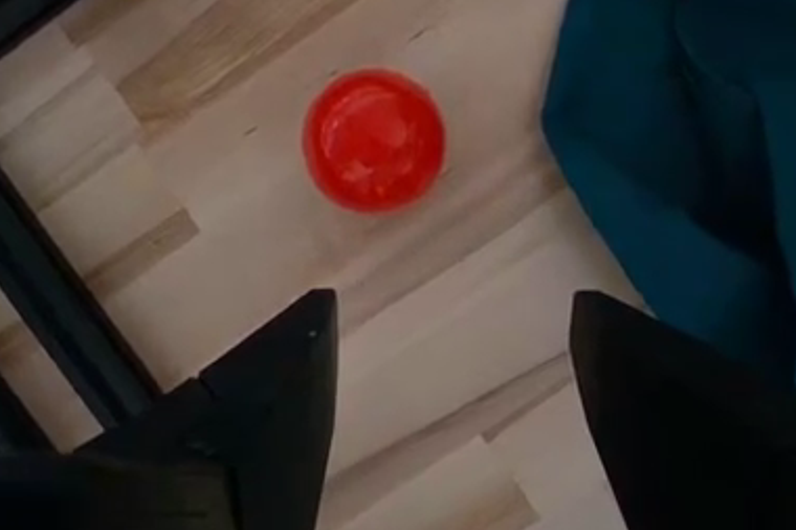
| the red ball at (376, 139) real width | 5.1 cm. |
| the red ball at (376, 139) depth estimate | 24.7 cm. |
